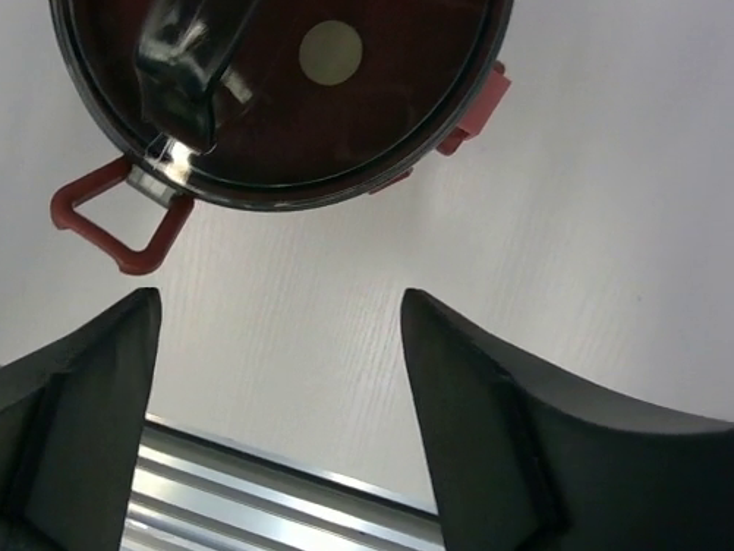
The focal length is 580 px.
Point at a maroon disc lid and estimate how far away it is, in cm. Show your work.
Position in the image: (287, 24)
Opposite edges: (65, 35), (500, 35)
Span in pixels = 500 - 65 = 435 px
True span: about 13.2 cm
Distance from the camera = focal length * true span / span in pixels = 580 * 13.2 / 435 = 17.6 cm
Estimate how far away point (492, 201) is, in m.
0.341
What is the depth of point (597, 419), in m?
0.066
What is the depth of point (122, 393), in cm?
11.6
